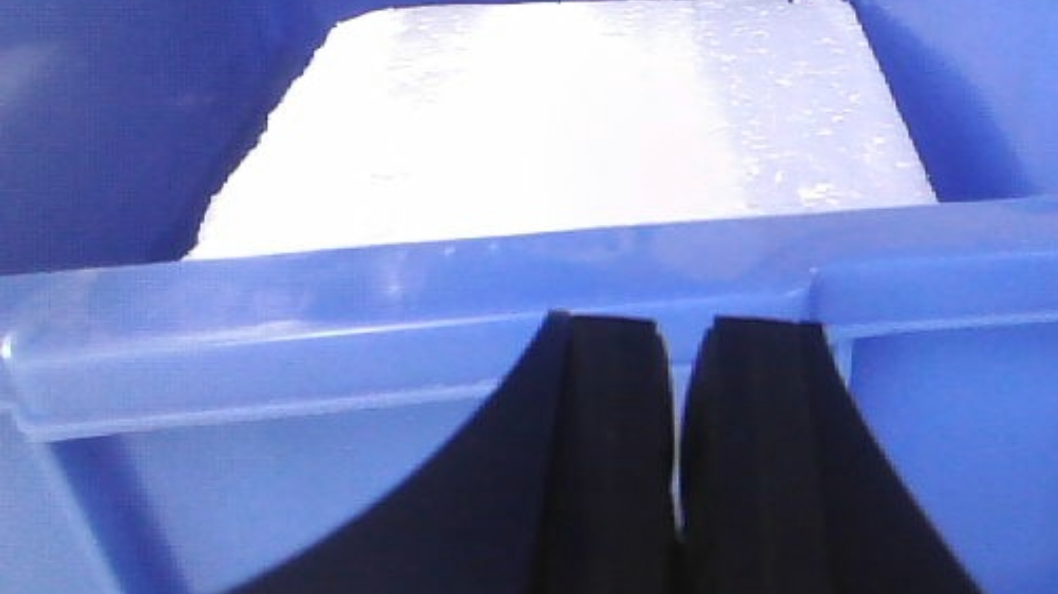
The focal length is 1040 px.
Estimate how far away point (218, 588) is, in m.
0.22
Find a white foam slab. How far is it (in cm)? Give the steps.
Pixel: (567, 123)
Edges: (259, 137), (890, 88)
Span in the image = √((890 − 259)² + (137 − 88)²) = 633 px
Physical span ≈ 25.3 cm
Distance = focal length × physical span ÷ span in the image = 1040 × 25.3 ÷ 633 = 41.6 cm
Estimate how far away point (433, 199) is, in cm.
36.4
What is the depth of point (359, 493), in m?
0.20
